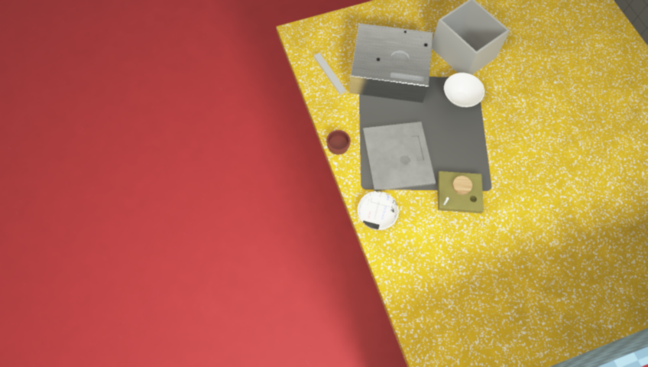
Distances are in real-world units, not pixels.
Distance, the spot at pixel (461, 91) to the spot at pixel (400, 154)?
~24.1 cm
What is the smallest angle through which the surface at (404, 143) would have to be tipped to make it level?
~0°
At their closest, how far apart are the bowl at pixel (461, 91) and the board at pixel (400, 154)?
~8.3 cm
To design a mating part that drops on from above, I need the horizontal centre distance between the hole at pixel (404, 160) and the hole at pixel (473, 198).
~17.6 cm
